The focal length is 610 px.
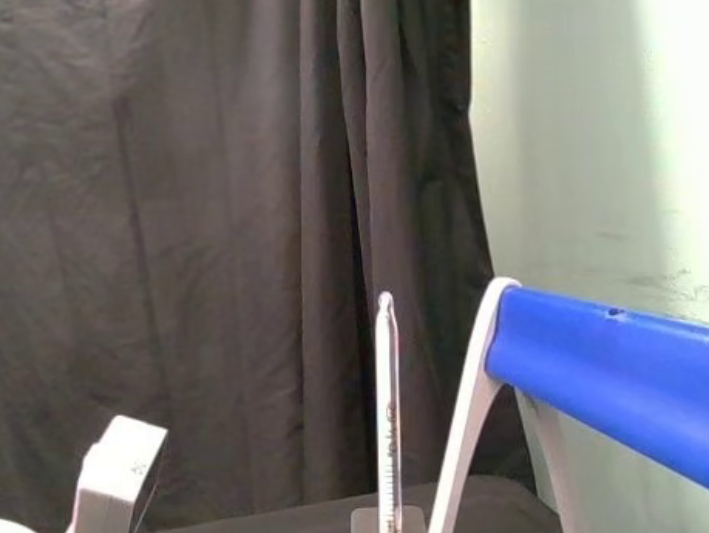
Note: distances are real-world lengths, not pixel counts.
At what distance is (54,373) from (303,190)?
671 mm

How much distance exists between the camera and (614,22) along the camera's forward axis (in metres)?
0.888

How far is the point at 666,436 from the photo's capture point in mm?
294

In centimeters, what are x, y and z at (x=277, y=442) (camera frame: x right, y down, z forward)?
(-14.3, 32.5, 110.2)

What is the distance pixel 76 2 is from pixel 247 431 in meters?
0.879

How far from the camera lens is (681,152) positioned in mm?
781

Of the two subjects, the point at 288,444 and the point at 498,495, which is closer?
the point at 498,495

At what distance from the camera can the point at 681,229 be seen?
0.791 meters

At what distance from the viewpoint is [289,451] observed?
109.4 cm

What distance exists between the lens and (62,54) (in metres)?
1.184

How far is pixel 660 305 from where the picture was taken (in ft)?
2.768

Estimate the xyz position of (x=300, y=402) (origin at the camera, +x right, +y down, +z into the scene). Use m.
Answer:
(-0.098, 0.247, 1.090)

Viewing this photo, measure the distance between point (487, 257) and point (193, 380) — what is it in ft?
2.025

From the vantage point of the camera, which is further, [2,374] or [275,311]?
[2,374]

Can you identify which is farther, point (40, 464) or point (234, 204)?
point (40, 464)

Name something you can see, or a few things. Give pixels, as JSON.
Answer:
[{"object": "thermometer", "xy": [386, 420]}]

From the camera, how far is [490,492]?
0.690m

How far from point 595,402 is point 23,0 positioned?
4.219 ft
